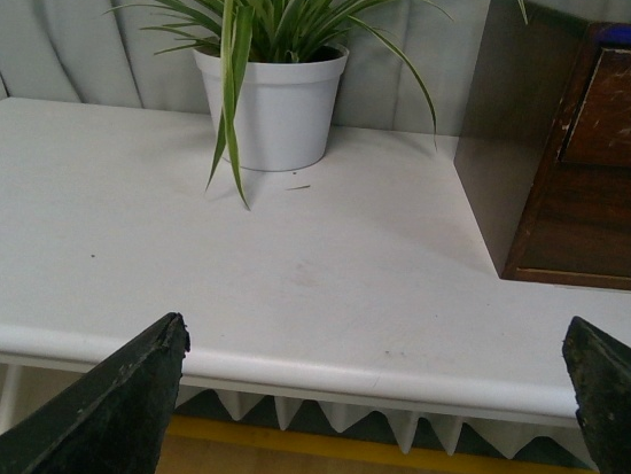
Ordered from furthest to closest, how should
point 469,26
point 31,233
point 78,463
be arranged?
point 469,26, point 31,233, point 78,463

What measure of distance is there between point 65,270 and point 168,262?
0.279 feet

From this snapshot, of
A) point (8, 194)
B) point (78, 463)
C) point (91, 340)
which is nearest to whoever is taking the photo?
point (78, 463)

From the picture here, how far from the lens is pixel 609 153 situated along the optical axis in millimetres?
331

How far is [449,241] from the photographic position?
0.457m

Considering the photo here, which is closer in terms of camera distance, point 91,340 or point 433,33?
point 91,340

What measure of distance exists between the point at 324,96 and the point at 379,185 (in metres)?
0.124

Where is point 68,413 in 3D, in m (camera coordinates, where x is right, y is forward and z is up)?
(-0.037, 0.068, -0.026)

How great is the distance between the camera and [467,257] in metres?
0.434

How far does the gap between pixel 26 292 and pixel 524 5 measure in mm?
490

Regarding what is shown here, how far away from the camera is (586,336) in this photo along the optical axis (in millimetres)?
90

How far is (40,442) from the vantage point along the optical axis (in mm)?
63

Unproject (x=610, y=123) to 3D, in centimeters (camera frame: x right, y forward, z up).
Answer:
(21.0, 31.9, 8.1)

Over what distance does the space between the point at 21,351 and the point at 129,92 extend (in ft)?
1.701

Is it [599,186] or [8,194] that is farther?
[8,194]

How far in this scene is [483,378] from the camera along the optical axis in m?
0.310

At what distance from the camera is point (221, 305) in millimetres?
366

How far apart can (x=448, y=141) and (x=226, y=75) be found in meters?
0.386

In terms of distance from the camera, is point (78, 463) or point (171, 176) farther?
point (171, 176)

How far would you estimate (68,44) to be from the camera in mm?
702

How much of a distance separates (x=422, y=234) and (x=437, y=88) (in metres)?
0.295

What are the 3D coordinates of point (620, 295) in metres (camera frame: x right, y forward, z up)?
(0.266, 0.388, -0.051)

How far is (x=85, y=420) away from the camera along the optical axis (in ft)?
0.219
